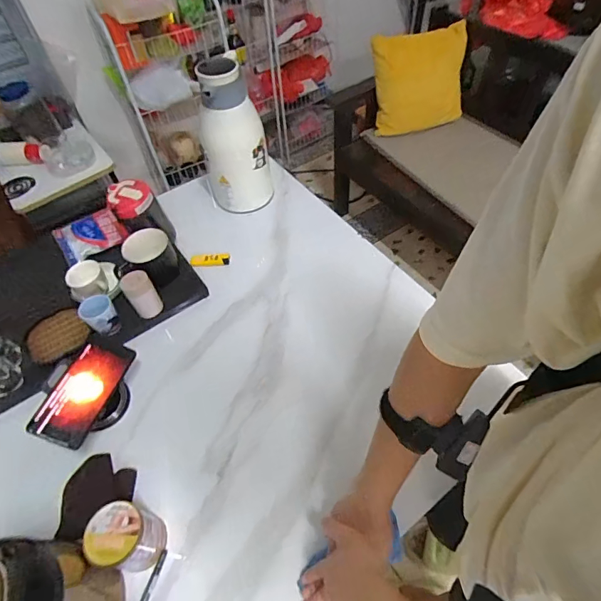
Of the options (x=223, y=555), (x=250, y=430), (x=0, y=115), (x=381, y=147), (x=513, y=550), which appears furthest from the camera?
(x=381, y=147)

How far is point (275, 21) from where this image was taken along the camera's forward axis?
6.638 ft

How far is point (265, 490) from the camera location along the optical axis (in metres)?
0.633

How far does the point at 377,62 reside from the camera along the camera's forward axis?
5.239 ft

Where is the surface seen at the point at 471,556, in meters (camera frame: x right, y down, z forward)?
(0.200, 0.297, 0.486)

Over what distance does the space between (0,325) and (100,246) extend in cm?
26.7

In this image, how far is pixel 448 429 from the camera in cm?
42.0

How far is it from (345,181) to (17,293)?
52.48 inches

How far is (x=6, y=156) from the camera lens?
4.362ft

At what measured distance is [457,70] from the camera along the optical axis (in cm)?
162.8

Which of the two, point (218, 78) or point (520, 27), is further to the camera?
point (520, 27)

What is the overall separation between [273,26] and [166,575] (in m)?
2.309

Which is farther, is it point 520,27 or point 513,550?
point 520,27

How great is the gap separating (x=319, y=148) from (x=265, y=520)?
2265 millimetres

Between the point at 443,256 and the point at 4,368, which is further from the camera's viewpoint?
the point at 443,256

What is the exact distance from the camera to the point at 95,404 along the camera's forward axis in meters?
0.642

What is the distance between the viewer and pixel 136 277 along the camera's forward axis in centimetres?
76.8

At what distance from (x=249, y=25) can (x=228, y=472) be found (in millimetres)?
2044

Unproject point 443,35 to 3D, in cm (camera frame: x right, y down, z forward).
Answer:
(58.2, -107.9, 159.7)

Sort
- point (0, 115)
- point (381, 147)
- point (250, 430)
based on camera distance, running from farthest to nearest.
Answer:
point (381, 147) > point (0, 115) > point (250, 430)

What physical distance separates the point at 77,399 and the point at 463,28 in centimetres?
185.1

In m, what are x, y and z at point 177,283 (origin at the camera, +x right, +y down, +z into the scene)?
(-0.265, -0.040, 0.901)

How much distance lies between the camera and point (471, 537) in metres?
0.500
